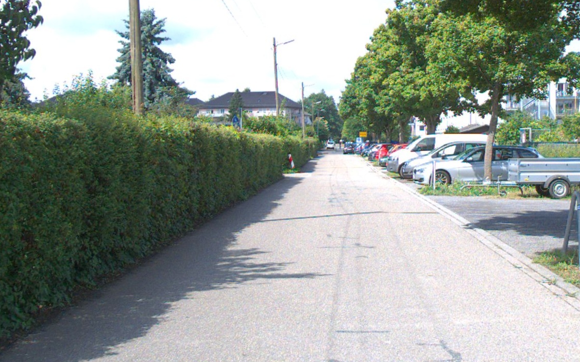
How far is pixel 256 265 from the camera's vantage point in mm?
10220

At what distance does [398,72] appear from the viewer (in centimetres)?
3803

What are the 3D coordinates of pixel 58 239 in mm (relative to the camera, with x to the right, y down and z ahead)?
(-1999, 483, 7449)

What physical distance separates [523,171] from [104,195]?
16156mm

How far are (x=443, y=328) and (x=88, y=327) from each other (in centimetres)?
288

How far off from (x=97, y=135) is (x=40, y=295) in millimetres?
1778

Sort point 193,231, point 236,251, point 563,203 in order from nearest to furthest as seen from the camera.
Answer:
1. point 236,251
2. point 193,231
3. point 563,203

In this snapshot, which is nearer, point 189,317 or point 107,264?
point 189,317

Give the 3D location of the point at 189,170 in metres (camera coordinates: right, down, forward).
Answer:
(-1.77, -0.19, 14.87)

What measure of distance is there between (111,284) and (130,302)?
0.86 m

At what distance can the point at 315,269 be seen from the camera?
9.94 meters

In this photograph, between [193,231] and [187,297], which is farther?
[193,231]

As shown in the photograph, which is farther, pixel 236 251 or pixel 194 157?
pixel 194 157

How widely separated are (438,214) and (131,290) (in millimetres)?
10105

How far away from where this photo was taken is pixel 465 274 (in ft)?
31.4

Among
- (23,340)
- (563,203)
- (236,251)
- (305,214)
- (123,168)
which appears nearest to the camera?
(23,340)

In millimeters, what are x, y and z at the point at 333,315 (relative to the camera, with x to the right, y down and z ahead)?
(381, 1126, 7376)

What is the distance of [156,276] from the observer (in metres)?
9.41

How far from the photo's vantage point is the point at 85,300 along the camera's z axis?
813cm

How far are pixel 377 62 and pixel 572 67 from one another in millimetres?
16328

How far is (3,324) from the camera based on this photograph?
6.57 metres

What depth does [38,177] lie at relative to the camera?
6913mm

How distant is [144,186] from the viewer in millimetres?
10770
